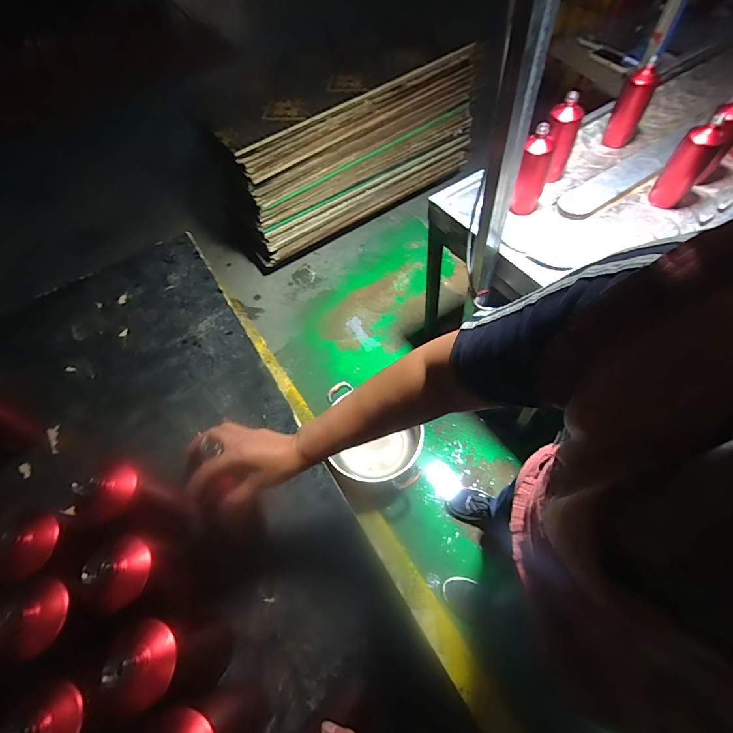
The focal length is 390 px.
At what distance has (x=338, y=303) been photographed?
1.827 metres

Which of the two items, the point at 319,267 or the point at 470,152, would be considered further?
the point at 470,152

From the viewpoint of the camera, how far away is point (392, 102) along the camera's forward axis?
5.565ft

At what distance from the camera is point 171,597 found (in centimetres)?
51.2

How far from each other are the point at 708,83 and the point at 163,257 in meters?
1.723

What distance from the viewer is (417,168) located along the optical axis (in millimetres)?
1991

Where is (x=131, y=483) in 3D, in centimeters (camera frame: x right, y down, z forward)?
(-30.8, 15.3, 50.5)

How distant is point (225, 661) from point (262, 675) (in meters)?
0.068

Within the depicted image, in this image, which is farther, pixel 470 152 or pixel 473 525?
pixel 470 152

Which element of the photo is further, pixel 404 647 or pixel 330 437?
pixel 404 647

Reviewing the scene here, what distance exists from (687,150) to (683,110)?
483 millimetres

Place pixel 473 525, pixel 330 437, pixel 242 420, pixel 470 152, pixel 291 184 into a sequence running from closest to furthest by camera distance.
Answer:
pixel 330 437
pixel 242 420
pixel 473 525
pixel 291 184
pixel 470 152

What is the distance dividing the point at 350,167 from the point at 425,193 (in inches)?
19.87

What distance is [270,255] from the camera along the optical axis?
179.6 centimetres

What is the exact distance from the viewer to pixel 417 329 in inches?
66.29

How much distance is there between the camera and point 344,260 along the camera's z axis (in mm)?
1899

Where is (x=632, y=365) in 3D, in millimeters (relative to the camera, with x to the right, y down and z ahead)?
(145, -1, 211)

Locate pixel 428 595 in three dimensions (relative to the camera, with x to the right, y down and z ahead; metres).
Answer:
(0.187, 0.694, 1.171)

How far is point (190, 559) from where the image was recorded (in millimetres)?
540

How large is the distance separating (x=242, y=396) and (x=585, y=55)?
1.846 metres

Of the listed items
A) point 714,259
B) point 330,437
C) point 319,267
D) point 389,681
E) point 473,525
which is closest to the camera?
point 714,259

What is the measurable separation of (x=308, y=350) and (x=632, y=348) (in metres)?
1.520

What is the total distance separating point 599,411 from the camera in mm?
242
